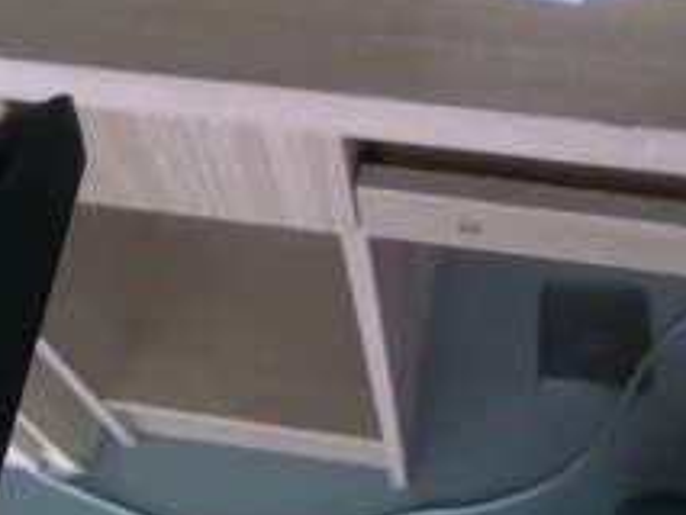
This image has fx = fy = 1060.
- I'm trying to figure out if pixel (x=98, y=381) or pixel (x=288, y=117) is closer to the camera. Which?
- Pixel (x=288, y=117)
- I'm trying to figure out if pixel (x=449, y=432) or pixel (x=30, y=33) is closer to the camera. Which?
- Pixel (x=30, y=33)
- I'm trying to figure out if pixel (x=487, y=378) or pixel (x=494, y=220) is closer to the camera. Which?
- Pixel (x=494, y=220)
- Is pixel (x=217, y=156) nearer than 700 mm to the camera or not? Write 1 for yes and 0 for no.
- 1
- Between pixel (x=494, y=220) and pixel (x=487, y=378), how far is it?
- Approx. 587 mm
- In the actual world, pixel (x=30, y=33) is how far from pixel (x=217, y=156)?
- Approx. 102 mm
